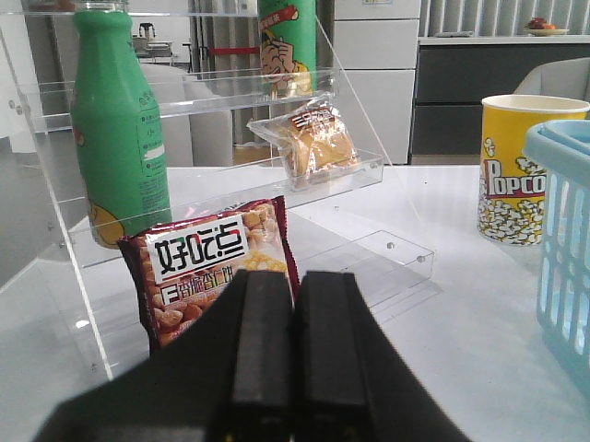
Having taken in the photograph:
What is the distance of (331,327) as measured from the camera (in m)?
0.089

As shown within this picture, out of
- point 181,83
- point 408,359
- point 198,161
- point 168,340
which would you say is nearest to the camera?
point 168,340

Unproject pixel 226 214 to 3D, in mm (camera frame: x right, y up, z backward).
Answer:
(-57, -11, -370)

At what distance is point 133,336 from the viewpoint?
0.423 metres

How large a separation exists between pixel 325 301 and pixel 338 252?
0.483 m

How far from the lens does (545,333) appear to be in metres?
0.406

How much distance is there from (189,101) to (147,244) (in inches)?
6.70

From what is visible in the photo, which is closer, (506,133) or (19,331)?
(19,331)

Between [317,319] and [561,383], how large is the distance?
363 millimetres

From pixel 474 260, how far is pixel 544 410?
23.5 cm

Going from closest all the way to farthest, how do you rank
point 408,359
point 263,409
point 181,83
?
point 263,409 → point 408,359 → point 181,83

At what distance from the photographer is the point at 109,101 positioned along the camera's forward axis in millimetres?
331

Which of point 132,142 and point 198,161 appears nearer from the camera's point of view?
point 132,142

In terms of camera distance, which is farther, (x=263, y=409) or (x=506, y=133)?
(x=506, y=133)

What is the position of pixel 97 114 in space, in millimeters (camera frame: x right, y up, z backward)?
(-145, 63, -332)

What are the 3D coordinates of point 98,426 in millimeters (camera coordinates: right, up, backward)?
(-25, -29, -58)

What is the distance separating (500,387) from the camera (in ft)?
1.180

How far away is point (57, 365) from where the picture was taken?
39.0 cm

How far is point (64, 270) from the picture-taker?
0.546 meters

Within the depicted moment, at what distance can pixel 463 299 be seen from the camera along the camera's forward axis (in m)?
0.475

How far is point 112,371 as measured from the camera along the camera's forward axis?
1.240ft

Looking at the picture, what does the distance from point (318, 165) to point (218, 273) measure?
176 mm
